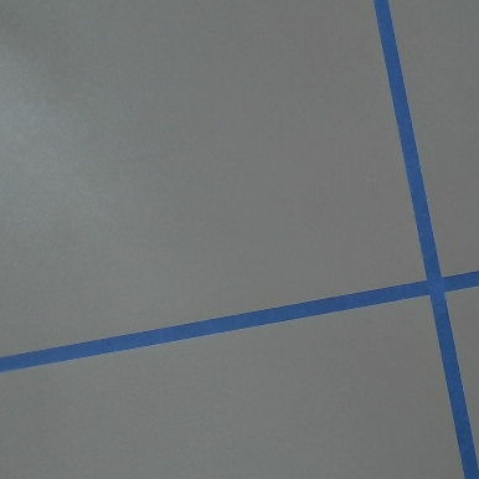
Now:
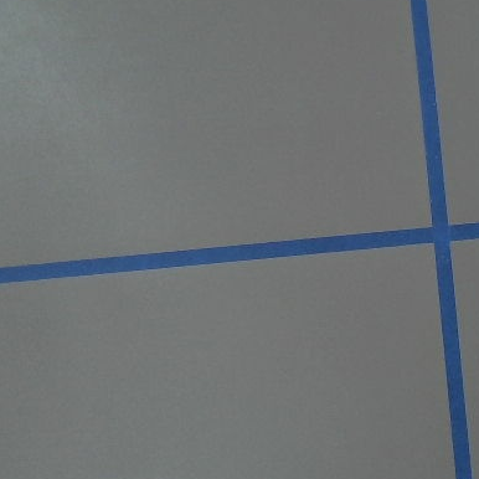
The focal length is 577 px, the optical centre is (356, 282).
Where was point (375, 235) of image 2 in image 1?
[374, 292]
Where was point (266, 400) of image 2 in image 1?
[283, 459]
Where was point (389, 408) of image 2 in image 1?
[401, 458]
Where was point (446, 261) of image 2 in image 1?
[442, 311]
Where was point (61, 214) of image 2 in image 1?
[78, 297]
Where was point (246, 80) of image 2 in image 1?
[242, 159]
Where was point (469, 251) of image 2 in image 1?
[464, 300]
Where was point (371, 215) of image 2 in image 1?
[368, 274]
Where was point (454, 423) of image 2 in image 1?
[466, 467]
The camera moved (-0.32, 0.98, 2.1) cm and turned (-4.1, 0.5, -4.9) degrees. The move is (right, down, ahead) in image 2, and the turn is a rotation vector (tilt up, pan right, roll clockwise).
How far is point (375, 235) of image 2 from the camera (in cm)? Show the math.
Match in image 1: (374, 292)
Lens distortion: small
With the camera's turn undone = (374, 292) rotated by (4.1, -0.5, 4.9) degrees = (370, 252)
Disparity in y = 252 - 235 = 17 px
Pixels from centre = 252 - 282 = -30 px
Depth = (focal length * move down - pixels from centre * move ahead) / disparity = (577 * 0.98 - (-30) * 2.1) / 17 = (565.46 - (-63)) / 17 = 628.46 / 17 = 37.0 cm
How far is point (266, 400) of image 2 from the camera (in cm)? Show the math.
Match in image 1: (283, 459)
Lens distortion: small
With the camera's turn undone = (283, 459) rotated by (4.1, -0.5, 4.9) degrees = (266, 408)
Disparity in y = 408 - 400 = 8 px, too small to triangulate
Depth by eye: about 36.2 cm
